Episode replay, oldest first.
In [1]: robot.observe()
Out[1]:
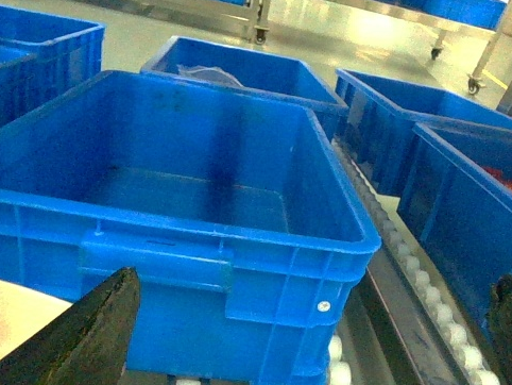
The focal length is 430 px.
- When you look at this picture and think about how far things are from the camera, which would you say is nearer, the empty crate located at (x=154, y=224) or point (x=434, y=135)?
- The empty crate located at (x=154, y=224)
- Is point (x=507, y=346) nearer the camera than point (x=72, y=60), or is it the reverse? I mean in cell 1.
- Point (x=507, y=346)
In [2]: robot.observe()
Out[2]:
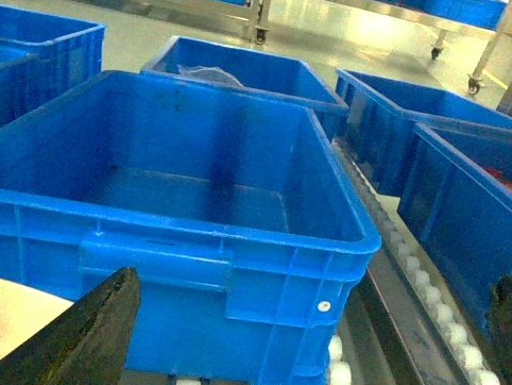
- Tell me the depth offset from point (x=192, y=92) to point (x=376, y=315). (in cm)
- Around -15.9 cm
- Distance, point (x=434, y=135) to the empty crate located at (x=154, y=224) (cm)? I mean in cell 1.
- Around 53.5 cm
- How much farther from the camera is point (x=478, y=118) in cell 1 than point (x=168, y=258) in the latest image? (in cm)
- 68.6 cm
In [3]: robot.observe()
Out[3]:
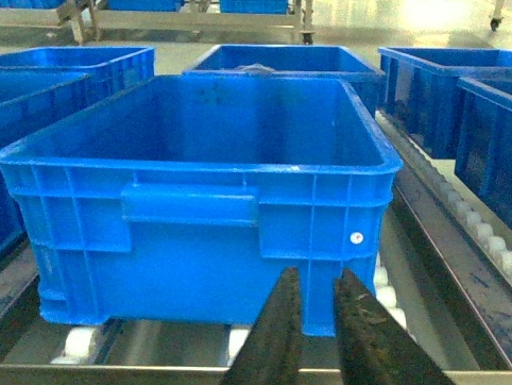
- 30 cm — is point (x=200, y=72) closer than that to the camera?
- Nope
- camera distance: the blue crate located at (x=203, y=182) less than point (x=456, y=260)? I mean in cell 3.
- Yep
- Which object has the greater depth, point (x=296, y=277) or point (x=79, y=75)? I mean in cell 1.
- Point (x=79, y=75)
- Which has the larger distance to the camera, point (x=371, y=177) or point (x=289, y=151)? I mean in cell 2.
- Point (x=371, y=177)
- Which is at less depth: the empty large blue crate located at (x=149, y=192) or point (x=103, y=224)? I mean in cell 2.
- Point (x=103, y=224)
